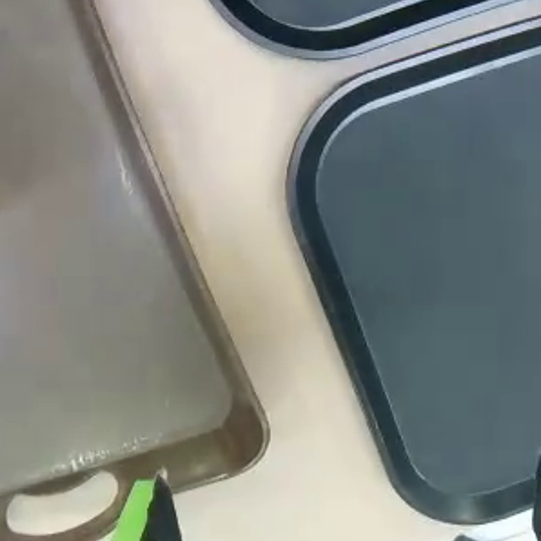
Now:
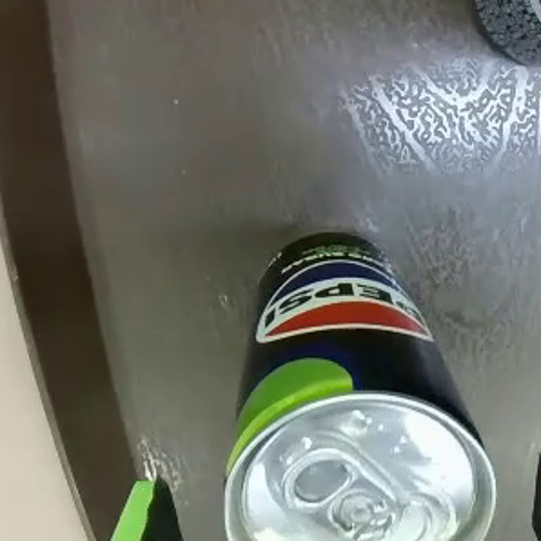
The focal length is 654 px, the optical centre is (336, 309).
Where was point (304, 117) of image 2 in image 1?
out of view
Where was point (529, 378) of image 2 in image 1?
out of view
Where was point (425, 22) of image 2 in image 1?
out of view
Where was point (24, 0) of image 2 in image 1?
out of view
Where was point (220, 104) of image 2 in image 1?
out of view
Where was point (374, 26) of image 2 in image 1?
out of view
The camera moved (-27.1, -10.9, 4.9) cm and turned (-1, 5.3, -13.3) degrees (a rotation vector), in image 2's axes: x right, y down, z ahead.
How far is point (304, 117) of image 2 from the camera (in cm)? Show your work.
Match in image 1: out of view, so can't triangulate
Estimated depth ≈ 20.4 cm
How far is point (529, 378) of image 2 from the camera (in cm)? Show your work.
Match in image 1: out of view, so can't triangulate
Estimated depth ≈ 24.6 cm
